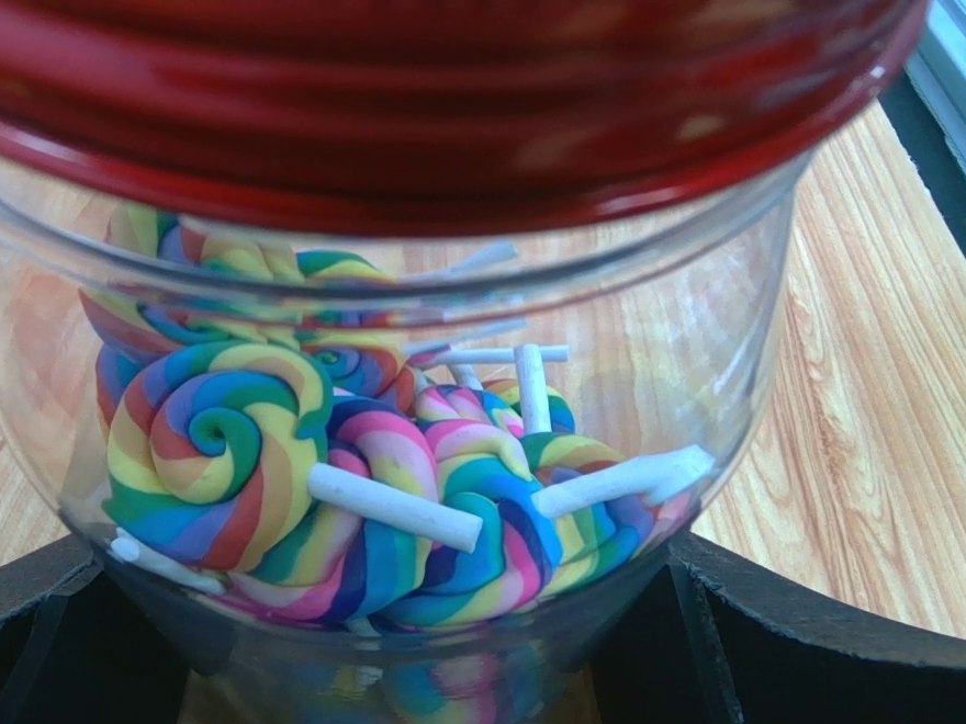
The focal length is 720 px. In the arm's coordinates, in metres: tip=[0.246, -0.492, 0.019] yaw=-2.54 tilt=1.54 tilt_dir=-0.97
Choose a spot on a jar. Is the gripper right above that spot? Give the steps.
Jar: at (300, 601)
Spot straight below the gripper: (392, 508)
Error right in the image: about -0.008 m
Error up in the image: about -0.048 m
Image right, in the arm's axes = (cos(yaw), sin(yaw)) = (cos(-2.54), sin(-2.54)) = (-0.824, -0.566)
Image up, in the arm's axes = (-sin(yaw), cos(yaw)) = (0.566, -0.824)
Move = error right * image right + error up * image up = -0.008 * (-0.824, -0.566) + (-0.048) * (0.566, -0.824) = (-0.021, 0.044) m
New position = tip + move = (0.246, -0.492) + (-0.021, 0.044) = (0.225, -0.448) m
Length of the move = sqrt((-0.021)^2 + 0.044^2) = 0.049 m
Lined up (within 0.02 m)? 0.049 >= 0.02, so no
